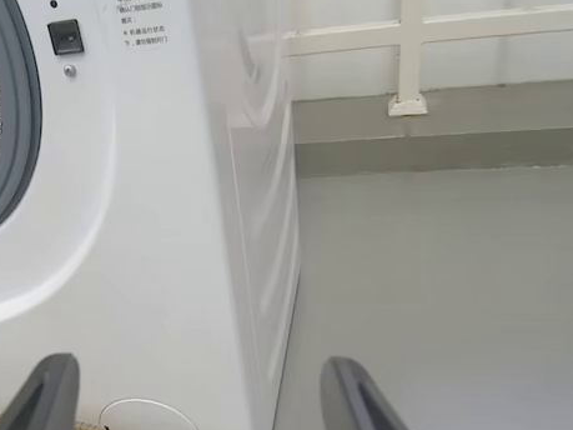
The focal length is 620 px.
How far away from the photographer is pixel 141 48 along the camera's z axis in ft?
1.259

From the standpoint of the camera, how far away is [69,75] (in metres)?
0.412

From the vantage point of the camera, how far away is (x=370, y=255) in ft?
3.125

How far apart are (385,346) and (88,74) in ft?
1.654

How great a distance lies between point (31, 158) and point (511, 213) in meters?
0.779

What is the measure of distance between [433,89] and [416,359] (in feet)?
2.304

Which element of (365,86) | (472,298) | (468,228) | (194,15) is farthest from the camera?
(365,86)

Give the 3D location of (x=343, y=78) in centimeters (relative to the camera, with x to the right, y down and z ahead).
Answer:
(10.3, -25.9, 124.8)

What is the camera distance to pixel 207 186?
428mm

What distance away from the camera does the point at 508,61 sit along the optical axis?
126.7 centimetres

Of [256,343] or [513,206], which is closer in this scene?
[256,343]

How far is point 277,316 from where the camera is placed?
2.247 ft

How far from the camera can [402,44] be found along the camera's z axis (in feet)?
3.798

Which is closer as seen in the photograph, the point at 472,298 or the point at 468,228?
the point at 472,298

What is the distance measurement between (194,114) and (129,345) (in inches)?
8.64

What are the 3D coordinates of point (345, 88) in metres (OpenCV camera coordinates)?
(0.106, -0.242, 1.257)

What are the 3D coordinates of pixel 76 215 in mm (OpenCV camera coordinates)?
(-164, 0, 467)

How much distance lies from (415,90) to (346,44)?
0.153 metres

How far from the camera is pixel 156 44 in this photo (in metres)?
0.382

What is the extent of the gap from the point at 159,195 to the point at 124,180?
0.027 meters

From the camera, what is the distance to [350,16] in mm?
1164

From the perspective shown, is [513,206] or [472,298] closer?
[472,298]

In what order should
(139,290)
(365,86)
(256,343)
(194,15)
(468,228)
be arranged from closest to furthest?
1. (194,15)
2. (139,290)
3. (256,343)
4. (468,228)
5. (365,86)
